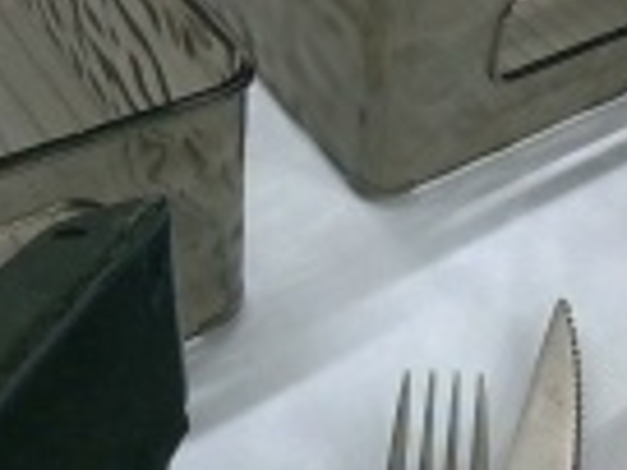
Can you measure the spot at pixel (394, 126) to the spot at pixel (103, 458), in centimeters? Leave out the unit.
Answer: 18.1
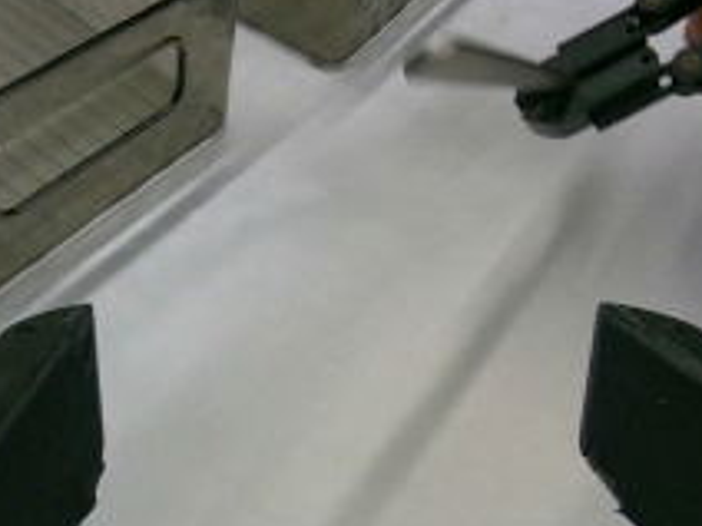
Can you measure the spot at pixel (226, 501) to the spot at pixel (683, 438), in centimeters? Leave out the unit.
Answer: 15.6
